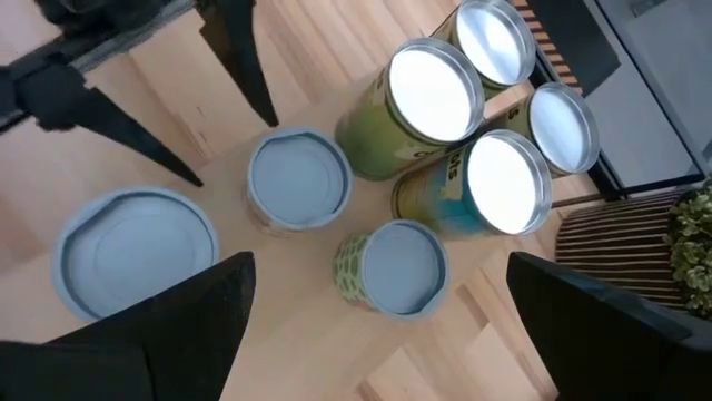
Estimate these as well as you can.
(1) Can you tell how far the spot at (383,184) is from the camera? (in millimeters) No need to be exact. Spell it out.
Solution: three hundred two millimetres
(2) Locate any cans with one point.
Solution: (297,177)
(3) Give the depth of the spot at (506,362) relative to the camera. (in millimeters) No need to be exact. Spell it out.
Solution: three hundred sixty-five millimetres
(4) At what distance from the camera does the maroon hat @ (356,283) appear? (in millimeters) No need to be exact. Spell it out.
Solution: no maroon hat visible
